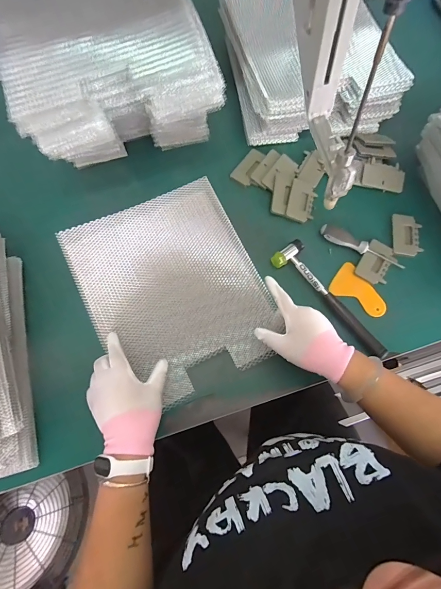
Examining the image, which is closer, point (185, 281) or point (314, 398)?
point (185, 281)

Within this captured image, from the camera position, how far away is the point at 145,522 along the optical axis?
0.382m

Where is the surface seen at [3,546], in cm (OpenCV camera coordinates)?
(-52.5, 61.2, 77.0)

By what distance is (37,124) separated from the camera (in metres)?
0.437

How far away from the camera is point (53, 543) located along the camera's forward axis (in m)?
0.866

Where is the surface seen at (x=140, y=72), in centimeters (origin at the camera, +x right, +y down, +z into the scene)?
(-10.6, -29.6, 42.4)

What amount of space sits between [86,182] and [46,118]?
0.204 metres

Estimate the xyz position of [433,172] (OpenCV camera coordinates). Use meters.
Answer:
(0.401, -0.229, 0.597)

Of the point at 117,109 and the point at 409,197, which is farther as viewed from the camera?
the point at 409,197

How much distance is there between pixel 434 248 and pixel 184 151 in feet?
1.705

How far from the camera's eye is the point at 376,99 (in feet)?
2.007

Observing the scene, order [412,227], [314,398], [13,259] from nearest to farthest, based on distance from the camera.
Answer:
1. [13,259]
2. [412,227]
3. [314,398]

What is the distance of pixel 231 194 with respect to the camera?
0.622m

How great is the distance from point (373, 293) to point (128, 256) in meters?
0.426

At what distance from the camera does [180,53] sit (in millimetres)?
426

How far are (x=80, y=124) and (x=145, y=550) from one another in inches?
21.61

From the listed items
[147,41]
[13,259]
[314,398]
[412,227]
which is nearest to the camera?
[147,41]

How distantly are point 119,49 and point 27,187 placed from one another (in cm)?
33.1

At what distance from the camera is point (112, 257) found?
52.4 centimetres

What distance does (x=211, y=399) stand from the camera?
0.502m

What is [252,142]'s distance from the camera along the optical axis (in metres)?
0.655

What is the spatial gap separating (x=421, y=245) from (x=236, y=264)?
1.162 ft

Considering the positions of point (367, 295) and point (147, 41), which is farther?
point (367, 295)
